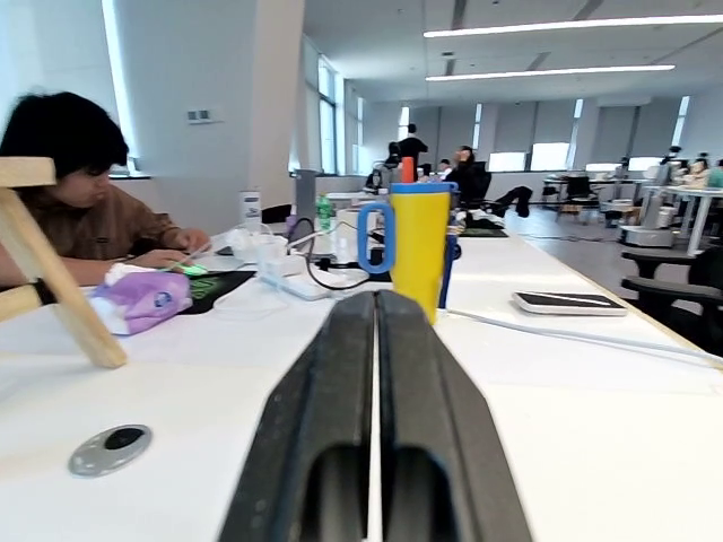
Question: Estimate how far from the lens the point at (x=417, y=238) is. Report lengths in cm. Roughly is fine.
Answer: 47 cm

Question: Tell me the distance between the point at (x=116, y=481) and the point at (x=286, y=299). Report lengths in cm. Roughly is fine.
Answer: 41 cm

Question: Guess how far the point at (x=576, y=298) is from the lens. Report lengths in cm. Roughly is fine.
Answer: 58 cm

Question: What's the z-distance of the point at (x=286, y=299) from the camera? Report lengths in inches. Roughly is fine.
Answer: 25 in

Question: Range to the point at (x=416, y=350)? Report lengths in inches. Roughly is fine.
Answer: 3 in

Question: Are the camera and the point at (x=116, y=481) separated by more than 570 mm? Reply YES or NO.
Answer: NO

